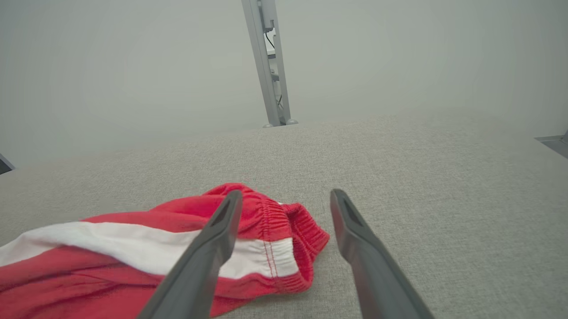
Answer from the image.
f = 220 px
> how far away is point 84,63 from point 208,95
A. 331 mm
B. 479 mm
A.
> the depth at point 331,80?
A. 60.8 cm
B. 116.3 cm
A.
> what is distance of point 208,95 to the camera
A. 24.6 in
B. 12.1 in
A.
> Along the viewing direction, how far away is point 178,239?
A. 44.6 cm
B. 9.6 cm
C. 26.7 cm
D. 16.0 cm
D.
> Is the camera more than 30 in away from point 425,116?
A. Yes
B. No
B.
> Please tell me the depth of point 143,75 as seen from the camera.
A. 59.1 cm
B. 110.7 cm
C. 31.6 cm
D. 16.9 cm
A.
